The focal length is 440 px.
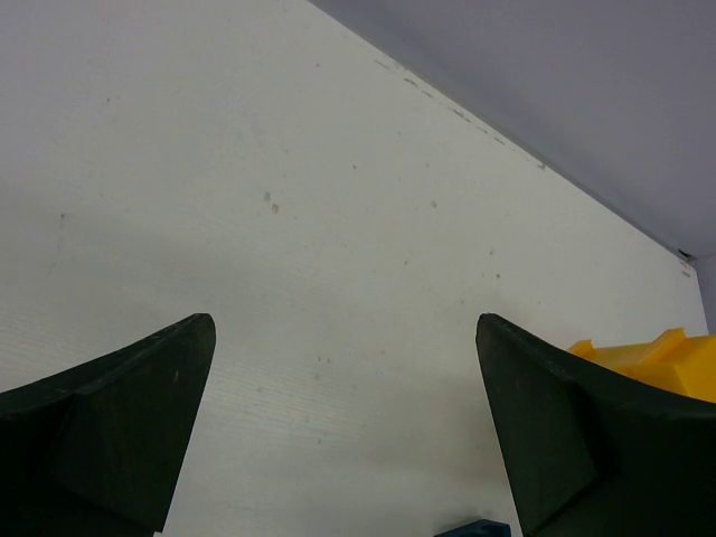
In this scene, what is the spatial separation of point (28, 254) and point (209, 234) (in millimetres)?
106

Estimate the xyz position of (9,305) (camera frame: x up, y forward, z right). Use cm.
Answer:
(-1.9, 23.8, -19.6)

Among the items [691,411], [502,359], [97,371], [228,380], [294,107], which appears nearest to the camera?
[691,411]

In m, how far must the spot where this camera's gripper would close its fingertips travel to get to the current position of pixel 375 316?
0.22

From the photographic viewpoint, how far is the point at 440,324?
41.0 cm

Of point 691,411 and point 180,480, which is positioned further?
point 180,480

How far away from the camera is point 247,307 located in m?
0.31

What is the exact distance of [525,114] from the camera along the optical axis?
1.870 feet

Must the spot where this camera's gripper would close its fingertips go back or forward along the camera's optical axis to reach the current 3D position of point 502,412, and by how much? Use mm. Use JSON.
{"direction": "back", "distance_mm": 25}

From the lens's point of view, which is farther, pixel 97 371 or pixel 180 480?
pixel 180 480

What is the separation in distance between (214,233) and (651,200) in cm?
68.4

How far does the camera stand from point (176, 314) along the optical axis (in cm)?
28.4

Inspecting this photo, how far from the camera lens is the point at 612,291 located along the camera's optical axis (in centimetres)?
61.1

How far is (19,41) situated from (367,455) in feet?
1.21

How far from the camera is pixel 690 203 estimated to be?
2.239 ft

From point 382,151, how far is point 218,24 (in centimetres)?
18.1

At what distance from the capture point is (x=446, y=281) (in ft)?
1.42

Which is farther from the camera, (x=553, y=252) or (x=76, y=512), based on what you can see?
(x=553, y=252)

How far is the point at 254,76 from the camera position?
37.5cm

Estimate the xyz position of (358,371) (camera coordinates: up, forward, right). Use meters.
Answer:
(-0.079, 0.347, -0.005)

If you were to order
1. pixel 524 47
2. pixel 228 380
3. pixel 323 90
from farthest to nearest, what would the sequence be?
pixel 524 47 > pixel 323 90 > pixel 228 380

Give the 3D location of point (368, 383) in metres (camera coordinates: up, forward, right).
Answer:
(-0.089, 0.349, 0.003)

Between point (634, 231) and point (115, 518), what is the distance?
2.591 feet

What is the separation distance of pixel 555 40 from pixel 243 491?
529 mm

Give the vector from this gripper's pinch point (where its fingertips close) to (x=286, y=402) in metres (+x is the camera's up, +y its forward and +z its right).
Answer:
(-0.067, 0.159, -0.047)

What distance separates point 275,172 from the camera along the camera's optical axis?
14.12 inches

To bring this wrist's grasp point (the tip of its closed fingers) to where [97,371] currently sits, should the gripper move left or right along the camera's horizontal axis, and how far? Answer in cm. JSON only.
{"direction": "left", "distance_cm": 5.0}
